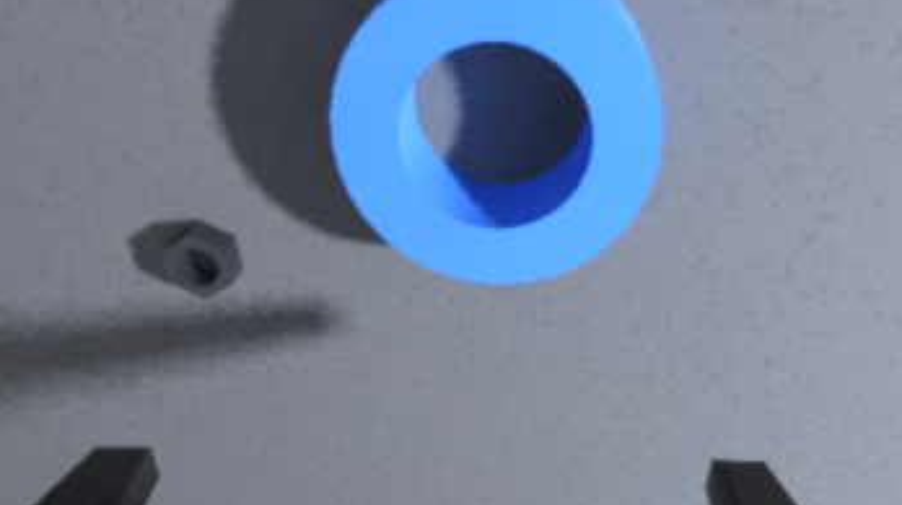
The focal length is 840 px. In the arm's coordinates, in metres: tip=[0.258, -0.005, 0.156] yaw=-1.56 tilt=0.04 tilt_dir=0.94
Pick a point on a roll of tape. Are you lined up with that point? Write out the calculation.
Roll of tape: pixel (452, 200)
Where the gripper would land: (464, 272)
Error right in the image ≈ -0.002 m
Error up in the image ≈ 0.022 m
Image right, in the arm's axes = (cos(yaw), sin(yaw)) = (cos(-1.56), sin(-1.56)) = (0.011, -1.000)
Image up, in the arm's axes = (-sin(yaw), cos(yaw)) = (1.000, 0.011)
Move = error right × image right + error up × image up = -0.002 × (0.011, -1.000) + 0.022 × (1.000, 0.011) = (0.022, 0.002) m
New position = tip + move = (0.258, -0.005) + (0.022, 0.002) = (0.280, -0.003) m
Length of the move = √(0.022² + 0.002²) = 0.022 m
Lined up (within 0.02 m)? 0.022 ≥ 0.02, so no
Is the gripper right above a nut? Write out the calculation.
Nut: pixel (193, 270)
Where the gripper would land: (464, 272)
Error right in the image ≈ -0.056 m
Error up in the image ≈ 0.000 m
Image right, in the arm's axes = (cos(yaw), sin(yaw)) = (cos(-1.56), sin(-1.56)) = (0.011, -1.000)
Image up, in the arm's axes = (-sin(yaw), cos(yaw)) = (1.000, 0.011)
Move = error right × image right + error up × image up = -0.056 × (0.011, -1.000) + 0.000 × (1.000, 0.011) = (-0.001, 0.056) m
New position = tip + move = (0.258, -0.005) + (-0.001, 0.056) = (0.257, 0.051) m
Length of the move = √((-0.001)² + 0.056²) = 0.056 m
Lined up (within 0.02 m)? 0.056 ≥ 0.02, so no
